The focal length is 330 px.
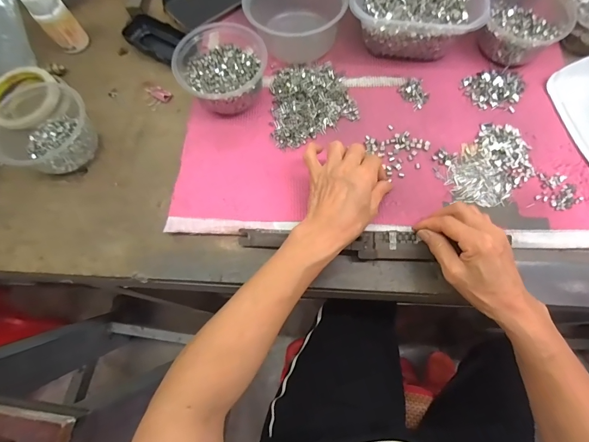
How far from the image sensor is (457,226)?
32.1cm

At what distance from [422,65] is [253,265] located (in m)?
0.37

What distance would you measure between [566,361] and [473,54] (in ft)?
1.34

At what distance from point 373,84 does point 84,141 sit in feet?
1.31

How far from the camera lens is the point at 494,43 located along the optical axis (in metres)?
0.43

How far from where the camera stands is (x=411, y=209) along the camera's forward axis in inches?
15.69

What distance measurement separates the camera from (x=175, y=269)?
411mm

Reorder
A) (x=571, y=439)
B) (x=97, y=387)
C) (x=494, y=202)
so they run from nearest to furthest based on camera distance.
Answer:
(x=571, y=439) < (x=494, y=202) < (x=97, y=387)

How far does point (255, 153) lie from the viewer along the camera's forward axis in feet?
1.46

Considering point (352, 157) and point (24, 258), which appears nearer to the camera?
point (352, 157)

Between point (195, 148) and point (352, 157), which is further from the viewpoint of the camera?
point (195, 148)

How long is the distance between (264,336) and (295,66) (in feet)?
1.22

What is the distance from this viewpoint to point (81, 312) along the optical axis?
3.741 feet

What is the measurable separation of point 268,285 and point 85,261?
9.81 inches

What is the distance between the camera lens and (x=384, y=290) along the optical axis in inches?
15.09

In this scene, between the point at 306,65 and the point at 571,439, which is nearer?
the point at 571,439

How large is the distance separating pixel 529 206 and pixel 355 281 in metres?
0.23

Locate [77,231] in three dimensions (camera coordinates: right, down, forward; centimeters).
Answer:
(-26.9, 1.4, 43.3)

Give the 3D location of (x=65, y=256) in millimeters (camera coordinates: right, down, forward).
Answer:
(-278, 45, 425)

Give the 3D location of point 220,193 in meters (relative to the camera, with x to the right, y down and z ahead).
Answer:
(-0.092, -0.034, 0.427)

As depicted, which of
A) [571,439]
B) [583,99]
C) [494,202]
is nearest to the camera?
[571,439]

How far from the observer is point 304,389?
511 millimetres

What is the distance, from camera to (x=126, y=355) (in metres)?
1.03
